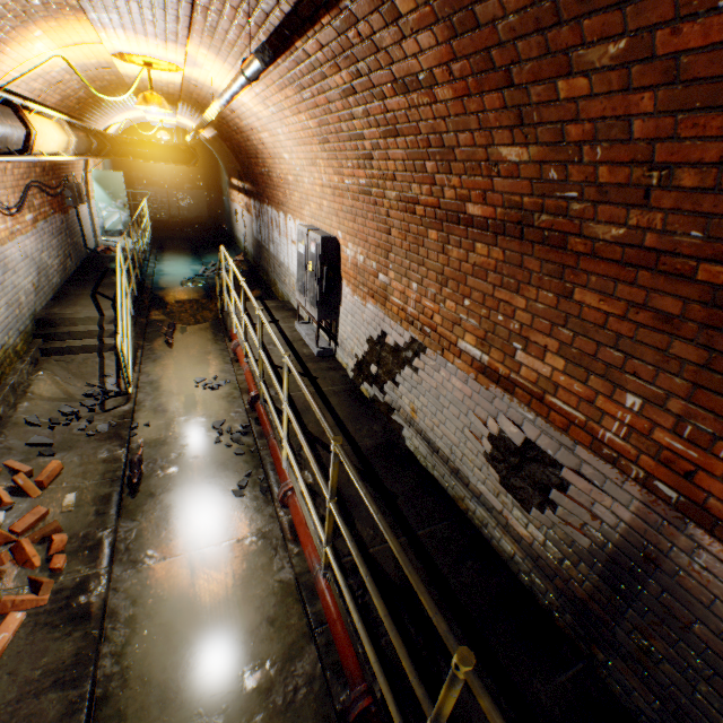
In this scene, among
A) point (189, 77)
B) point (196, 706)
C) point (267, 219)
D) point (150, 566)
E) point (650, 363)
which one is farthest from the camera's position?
point (267, 219)

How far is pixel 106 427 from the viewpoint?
17.0 feet

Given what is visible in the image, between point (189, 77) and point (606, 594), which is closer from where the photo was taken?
point (606, 594)

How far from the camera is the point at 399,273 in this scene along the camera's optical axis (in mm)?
3908

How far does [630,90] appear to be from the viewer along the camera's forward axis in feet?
4.42

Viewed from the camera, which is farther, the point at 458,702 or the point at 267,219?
the point at 267,219

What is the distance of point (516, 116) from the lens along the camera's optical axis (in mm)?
1833

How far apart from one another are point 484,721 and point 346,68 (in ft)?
14.3

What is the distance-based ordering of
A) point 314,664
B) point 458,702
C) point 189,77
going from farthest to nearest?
point 189,77
point 314,664
point 458,702

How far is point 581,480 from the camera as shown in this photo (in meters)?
2.27

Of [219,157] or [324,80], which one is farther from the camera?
[219,157]

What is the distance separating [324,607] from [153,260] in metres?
14.6

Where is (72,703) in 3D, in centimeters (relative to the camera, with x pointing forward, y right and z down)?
(262, -209, 247)

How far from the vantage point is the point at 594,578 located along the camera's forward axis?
7.56ft

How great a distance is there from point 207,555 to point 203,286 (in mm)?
10098

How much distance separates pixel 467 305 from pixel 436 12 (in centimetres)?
183

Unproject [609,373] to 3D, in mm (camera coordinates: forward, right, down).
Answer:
(2025, 1389, 66)

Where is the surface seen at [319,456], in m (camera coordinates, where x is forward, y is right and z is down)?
(3.91, -0.46, 1.03)

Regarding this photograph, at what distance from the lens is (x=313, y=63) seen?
295cm

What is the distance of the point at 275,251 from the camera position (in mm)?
9242

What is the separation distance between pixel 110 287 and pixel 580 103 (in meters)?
9.28

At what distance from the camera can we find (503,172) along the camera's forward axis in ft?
7.04

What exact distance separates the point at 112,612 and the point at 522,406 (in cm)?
399
